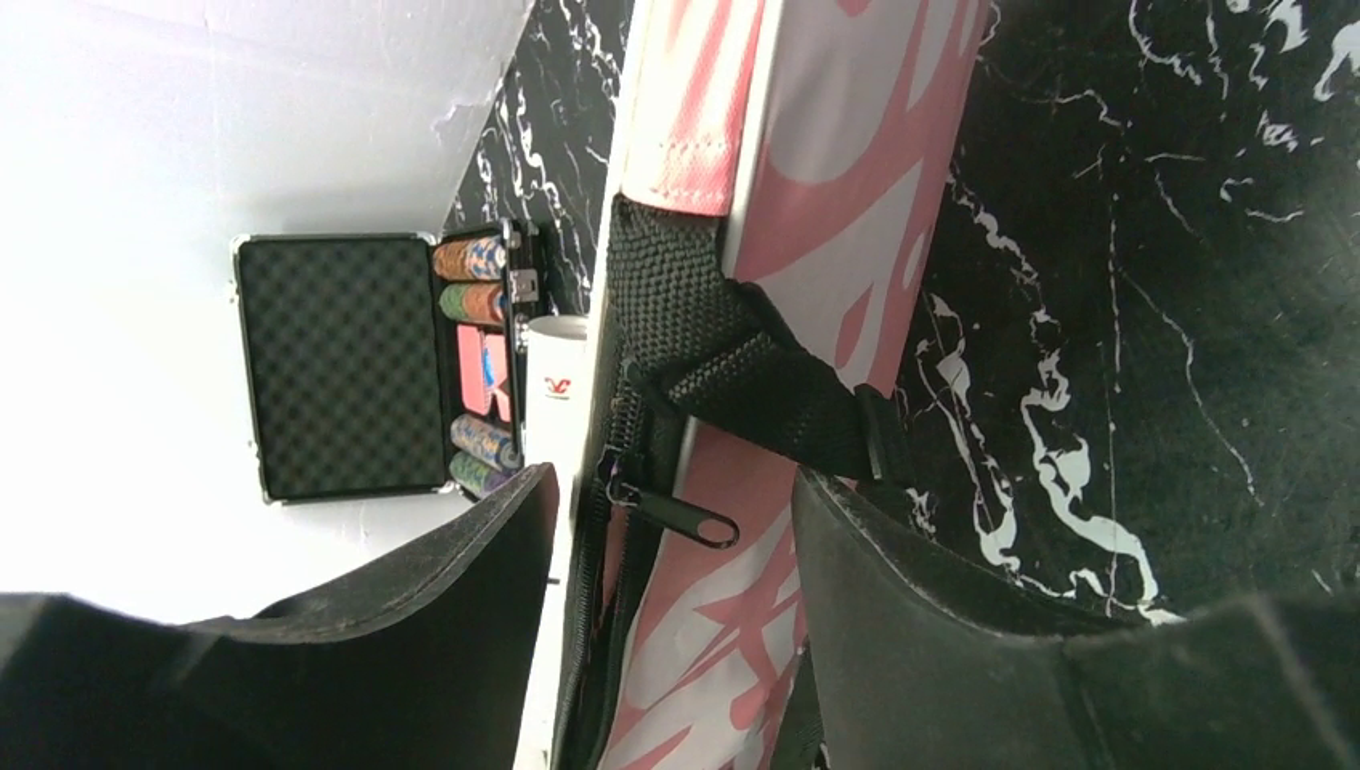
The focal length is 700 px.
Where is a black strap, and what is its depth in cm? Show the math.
Pixel: (720, 368)
Edges: (611, 231), (840, 476)
Span in pixels = sqrt((840 - 611)^2 + (476 - 231)^2) = 335 px
Real span ≈ 7.2 cm
Depth = focal length * real span / span in pixels = 700 * 7.2 / 335 = 15.0 cm
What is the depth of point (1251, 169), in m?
0.212
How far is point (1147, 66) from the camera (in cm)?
23.0
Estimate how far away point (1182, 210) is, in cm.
22.7
